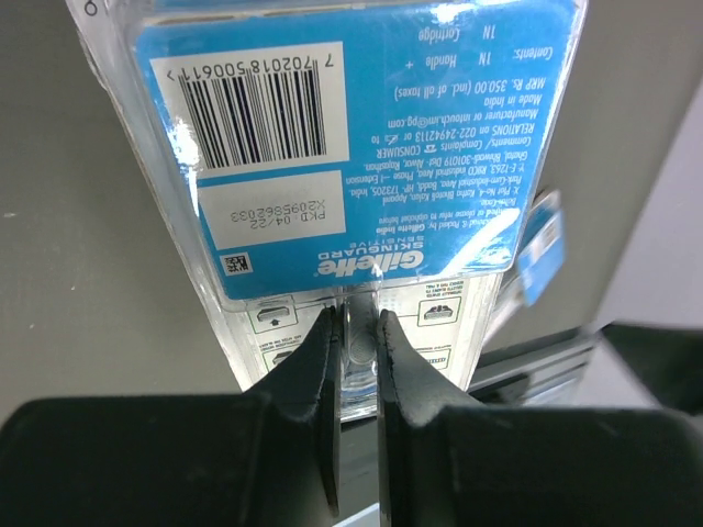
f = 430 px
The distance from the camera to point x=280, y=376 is 0.088 meters.
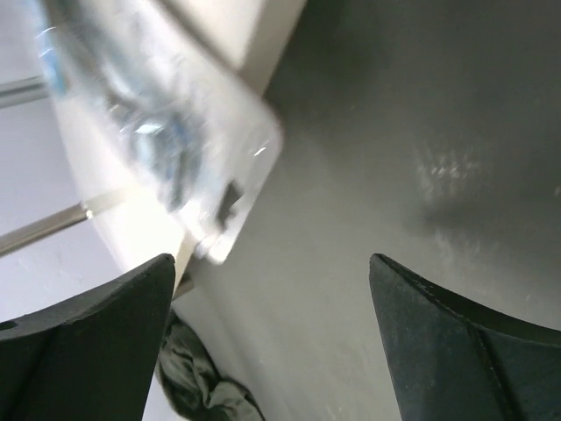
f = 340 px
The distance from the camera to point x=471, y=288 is 0.145 meters.
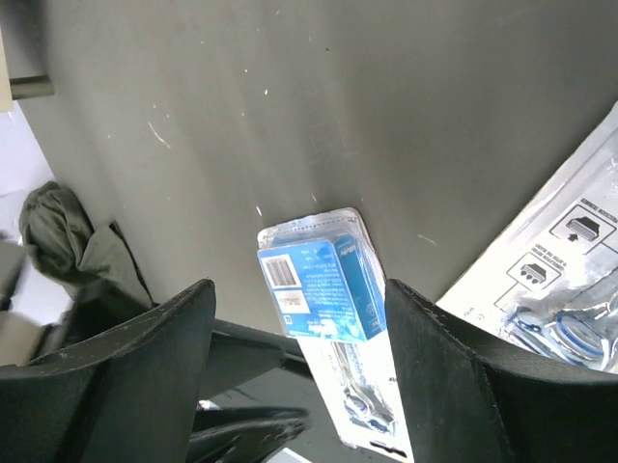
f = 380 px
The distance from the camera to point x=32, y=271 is 0.703 meters.
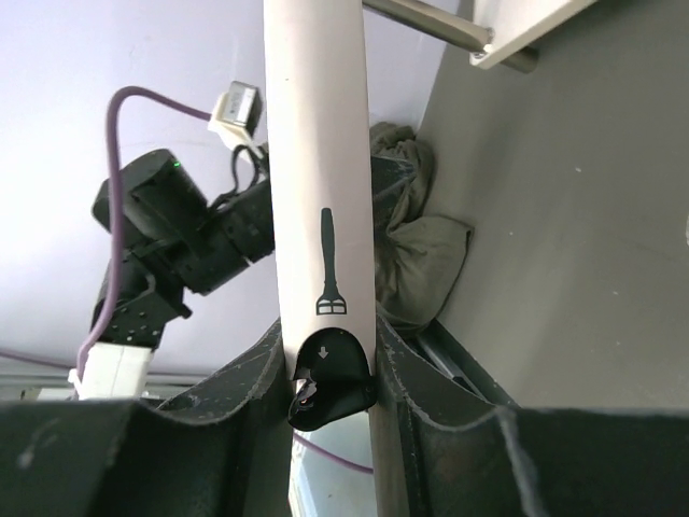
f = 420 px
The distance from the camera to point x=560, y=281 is 0.389 meters.
